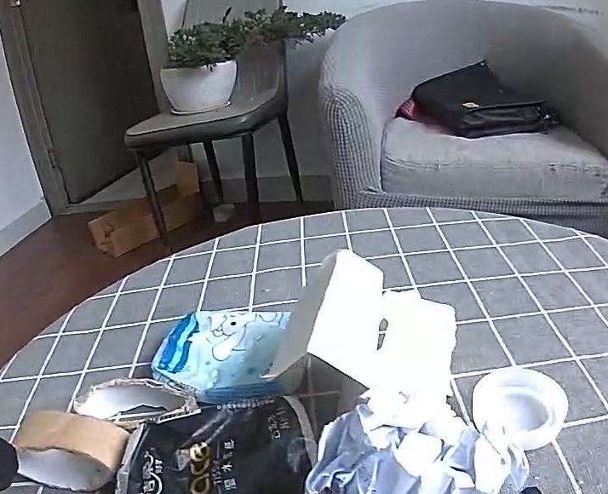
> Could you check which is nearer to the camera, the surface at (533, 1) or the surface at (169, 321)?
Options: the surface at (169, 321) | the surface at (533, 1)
the surface at (169, 321)
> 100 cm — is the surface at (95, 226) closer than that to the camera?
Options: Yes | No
No
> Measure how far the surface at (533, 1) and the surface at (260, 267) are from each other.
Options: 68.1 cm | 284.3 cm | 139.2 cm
139.2 cm
